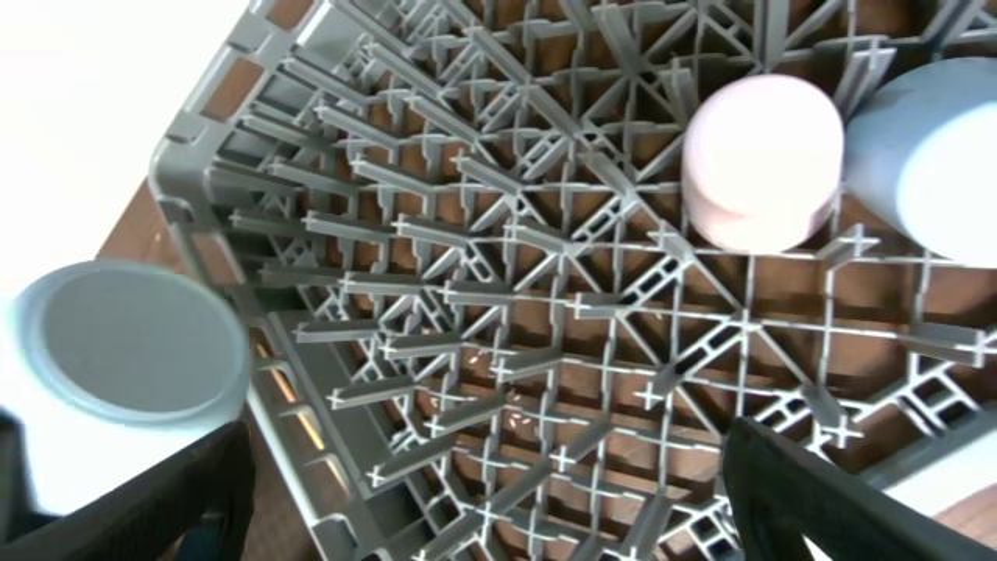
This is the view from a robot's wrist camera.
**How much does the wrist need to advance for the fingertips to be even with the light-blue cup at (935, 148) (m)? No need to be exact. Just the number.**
0.11

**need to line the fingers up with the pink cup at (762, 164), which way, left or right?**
right

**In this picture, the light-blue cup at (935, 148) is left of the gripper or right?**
right

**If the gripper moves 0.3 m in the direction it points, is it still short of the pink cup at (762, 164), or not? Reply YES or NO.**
NO

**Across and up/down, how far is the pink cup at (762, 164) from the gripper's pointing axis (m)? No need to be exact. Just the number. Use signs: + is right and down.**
[0.10, -0.03]

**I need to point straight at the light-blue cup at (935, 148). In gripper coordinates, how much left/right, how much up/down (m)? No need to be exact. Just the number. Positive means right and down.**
[0.15, -0.04]

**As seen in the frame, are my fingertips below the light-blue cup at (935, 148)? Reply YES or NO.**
YES

